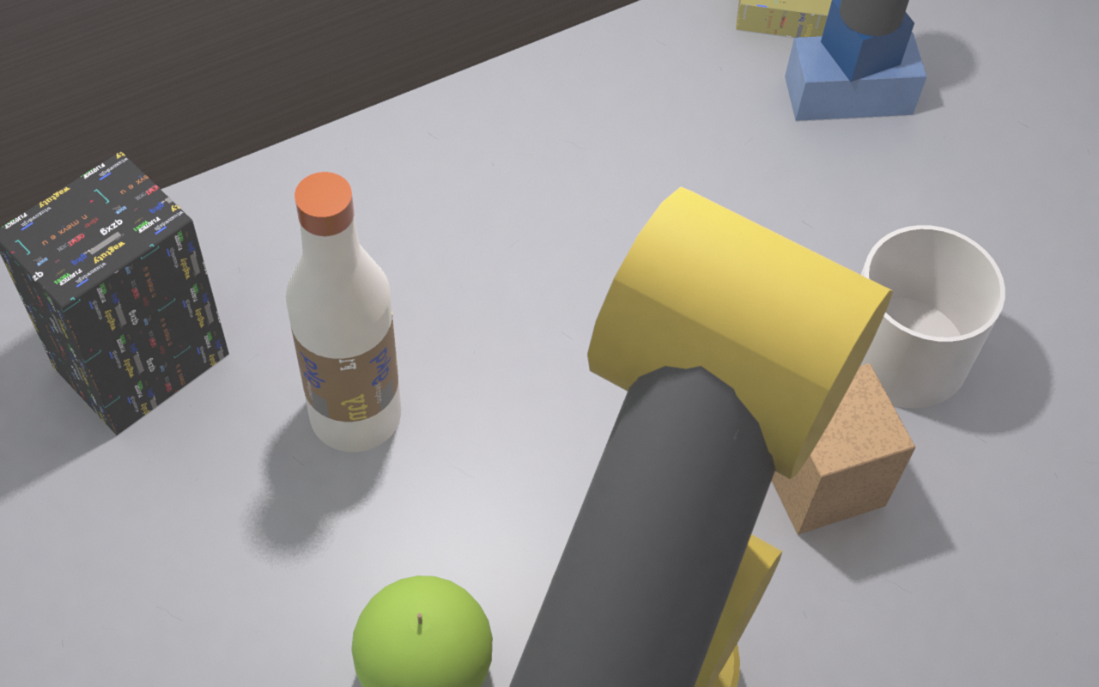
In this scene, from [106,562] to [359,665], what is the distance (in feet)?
0.624

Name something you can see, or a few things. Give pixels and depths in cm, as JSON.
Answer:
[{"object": "box", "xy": [849, 459], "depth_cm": 88.5}]

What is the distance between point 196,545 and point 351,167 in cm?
31.1

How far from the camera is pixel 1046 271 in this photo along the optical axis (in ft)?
3.490

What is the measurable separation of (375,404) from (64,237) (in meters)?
0.208

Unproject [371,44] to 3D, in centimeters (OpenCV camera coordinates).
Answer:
(-18.2, -30.5, 153.1)

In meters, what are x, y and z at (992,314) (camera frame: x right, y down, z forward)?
(0.283, -0.018, 0.956)

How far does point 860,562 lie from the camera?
0.939m

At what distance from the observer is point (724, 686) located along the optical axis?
0.856 metres

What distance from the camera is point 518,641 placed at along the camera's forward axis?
90.3cm

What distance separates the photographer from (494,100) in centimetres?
113.1

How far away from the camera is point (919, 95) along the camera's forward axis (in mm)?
1119

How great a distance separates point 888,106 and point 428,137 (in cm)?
34.5

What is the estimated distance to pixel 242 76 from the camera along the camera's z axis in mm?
1472

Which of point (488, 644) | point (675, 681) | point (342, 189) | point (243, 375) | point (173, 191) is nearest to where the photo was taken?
point (675, 681)

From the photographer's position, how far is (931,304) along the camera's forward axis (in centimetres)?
103.8

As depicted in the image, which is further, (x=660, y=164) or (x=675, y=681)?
(x=660, y=164)

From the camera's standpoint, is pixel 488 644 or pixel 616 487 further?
pixel 488 644
